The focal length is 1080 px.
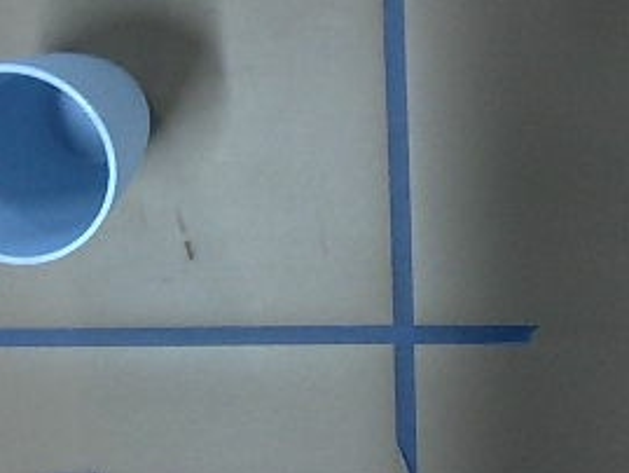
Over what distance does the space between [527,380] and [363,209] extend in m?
0.11

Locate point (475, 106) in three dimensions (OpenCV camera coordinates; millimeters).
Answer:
(69, -56, 461)

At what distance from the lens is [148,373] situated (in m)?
0.53

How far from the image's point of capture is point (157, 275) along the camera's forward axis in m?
0.51

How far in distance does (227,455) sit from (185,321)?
0.236ft

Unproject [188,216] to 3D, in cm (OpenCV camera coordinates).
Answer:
(-5.7, -0.9, 49.5)

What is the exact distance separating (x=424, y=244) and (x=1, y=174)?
0.18 metres

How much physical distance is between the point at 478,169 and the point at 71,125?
7.14 inches

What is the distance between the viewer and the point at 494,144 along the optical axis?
0.47 meters

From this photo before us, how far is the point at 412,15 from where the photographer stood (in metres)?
0.45

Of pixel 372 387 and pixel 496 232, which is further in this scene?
pixel 372 387

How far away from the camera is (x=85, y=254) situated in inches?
20.04

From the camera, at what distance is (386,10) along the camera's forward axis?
450mm

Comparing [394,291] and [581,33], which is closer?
[581,33]

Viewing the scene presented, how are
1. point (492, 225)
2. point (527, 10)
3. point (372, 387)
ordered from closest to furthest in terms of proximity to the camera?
point (527, 10)
point (492, 225)
point (372, 387)

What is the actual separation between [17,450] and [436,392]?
0.21 meters

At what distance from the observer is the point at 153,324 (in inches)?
20.40

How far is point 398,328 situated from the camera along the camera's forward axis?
50.4 cm

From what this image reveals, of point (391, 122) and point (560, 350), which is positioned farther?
point (560, 350)

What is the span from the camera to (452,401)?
1.688ft

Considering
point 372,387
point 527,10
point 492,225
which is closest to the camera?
point 527,10

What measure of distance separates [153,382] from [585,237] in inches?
8.44

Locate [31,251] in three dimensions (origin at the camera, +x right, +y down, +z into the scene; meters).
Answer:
(-0.106, 0.005, 0.412)
